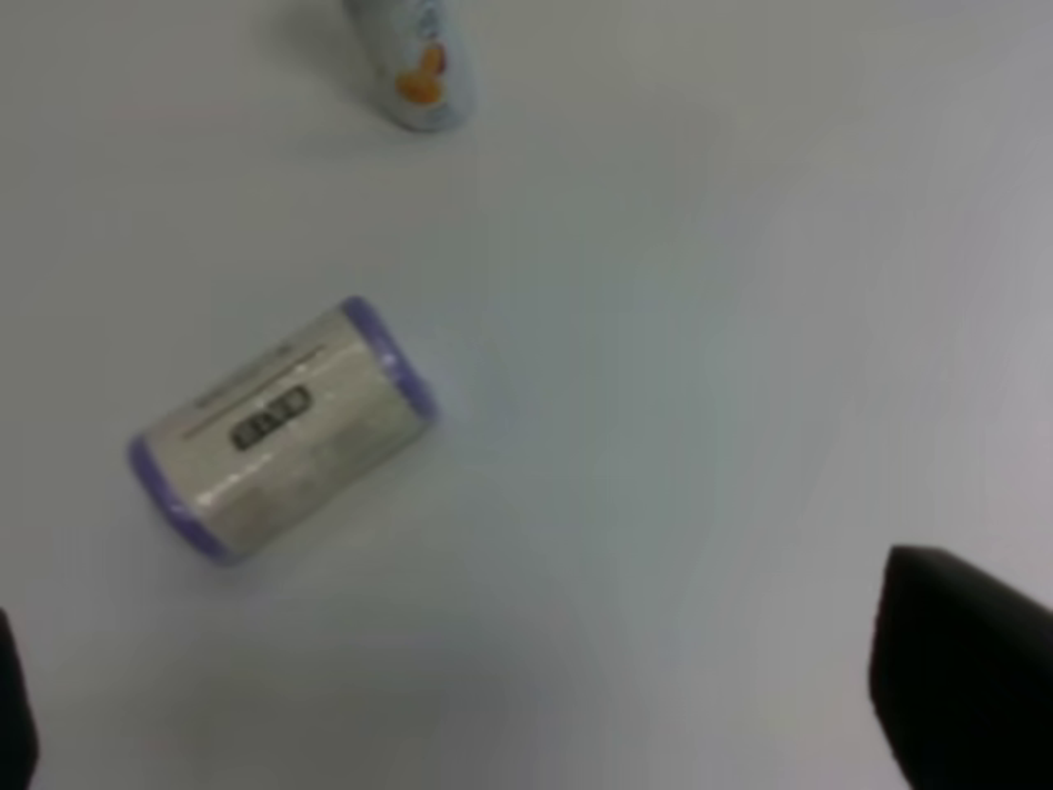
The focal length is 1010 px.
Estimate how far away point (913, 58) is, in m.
0.490
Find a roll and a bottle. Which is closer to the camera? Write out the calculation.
Roll: pixel (278, 430), depth ~ 40.2 cm
Bottle: pixel (412, 66), depth ~ 49.5 cm
Depths: 40.2 < 49.5
Answer: roll
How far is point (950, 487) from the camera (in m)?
0.391
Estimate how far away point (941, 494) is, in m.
0.390
